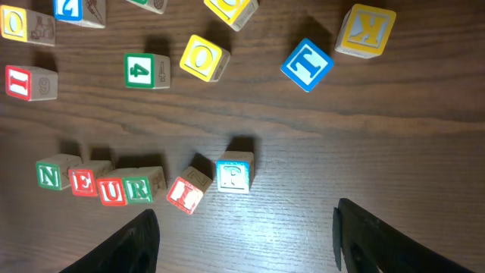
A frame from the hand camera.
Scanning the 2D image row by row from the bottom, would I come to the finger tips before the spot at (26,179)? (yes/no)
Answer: yes
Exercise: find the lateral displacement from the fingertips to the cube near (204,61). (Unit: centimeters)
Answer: left 3.0 centimeters
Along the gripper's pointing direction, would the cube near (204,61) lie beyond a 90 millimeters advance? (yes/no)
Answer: yes
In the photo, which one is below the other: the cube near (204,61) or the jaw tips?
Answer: the jaw tips
